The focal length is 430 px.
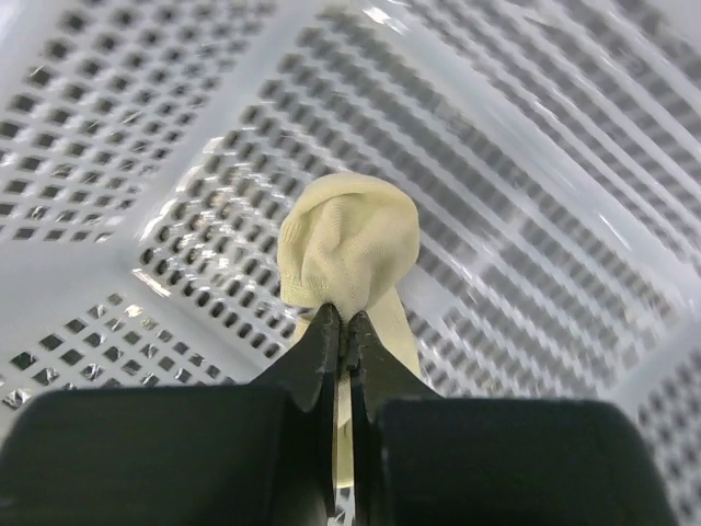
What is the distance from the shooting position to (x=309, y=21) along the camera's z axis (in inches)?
8.22

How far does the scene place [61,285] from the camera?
0.198 m

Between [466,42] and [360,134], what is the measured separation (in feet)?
0.216

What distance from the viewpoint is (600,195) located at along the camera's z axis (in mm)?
220

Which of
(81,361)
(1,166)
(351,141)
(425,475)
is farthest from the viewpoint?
(351,141)

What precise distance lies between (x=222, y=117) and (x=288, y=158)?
38mm

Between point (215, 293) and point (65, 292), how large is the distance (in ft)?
0.229

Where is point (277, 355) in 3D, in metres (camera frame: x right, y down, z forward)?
(-0.042, 0.050, 0.241)

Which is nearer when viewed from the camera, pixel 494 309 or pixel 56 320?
pixel 56 320

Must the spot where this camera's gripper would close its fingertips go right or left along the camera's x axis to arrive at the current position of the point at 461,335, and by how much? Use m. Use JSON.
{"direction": "right", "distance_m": 0.064}

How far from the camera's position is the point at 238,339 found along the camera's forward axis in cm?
23.9

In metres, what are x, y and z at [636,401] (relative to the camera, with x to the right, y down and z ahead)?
(0.162, 0.077, 0.241)

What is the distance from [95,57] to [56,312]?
11.2 centimetres

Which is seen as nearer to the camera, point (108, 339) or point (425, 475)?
point (425, 475)

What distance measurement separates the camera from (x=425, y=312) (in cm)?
23.8

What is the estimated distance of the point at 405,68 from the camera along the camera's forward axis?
0.700 feet

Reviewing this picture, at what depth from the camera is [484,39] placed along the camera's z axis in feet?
0.657

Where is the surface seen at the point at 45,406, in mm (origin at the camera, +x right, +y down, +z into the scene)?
(-24, 11, 33)

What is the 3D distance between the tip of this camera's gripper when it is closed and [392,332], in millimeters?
62

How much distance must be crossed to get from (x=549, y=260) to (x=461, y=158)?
74 millimetres

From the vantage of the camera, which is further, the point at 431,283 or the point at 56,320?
the point at 431,283

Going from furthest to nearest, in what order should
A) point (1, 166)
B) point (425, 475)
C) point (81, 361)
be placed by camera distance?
1. point (81, 361)
2. point (1, 166)
3. point (425, 475)

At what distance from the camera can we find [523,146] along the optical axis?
219 millimetres

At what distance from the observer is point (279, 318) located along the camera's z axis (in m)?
0.238

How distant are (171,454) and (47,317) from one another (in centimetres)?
19.6

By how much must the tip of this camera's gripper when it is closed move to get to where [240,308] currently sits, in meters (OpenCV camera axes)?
(-0.060, 0.004, 0.087)

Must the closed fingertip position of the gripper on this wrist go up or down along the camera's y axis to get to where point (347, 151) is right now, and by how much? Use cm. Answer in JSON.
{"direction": "up", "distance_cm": 7.9}
